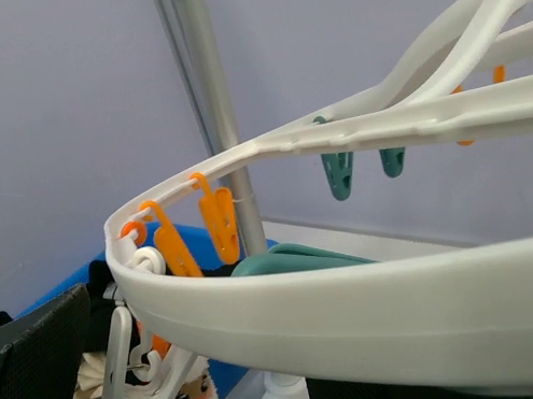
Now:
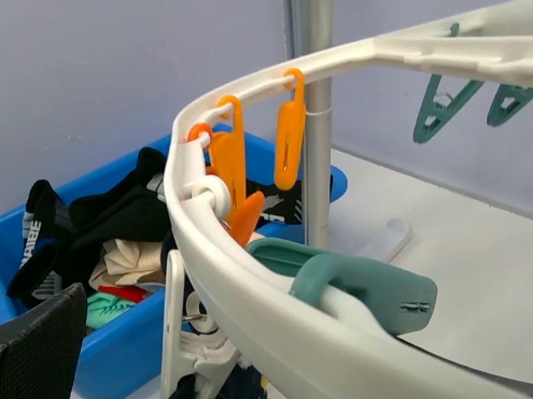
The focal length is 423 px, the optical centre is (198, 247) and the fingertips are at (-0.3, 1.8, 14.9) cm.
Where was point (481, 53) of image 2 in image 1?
[330, 133]
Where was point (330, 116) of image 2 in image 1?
[254, 199]
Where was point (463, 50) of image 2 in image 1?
[318, 134]
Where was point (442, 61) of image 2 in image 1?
[306, 145]
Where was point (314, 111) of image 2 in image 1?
[240, 198]
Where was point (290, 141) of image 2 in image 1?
[217, 225]
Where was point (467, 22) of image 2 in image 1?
[324, 115]
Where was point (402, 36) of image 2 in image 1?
[276, 133]
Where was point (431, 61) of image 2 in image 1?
[299, 146]
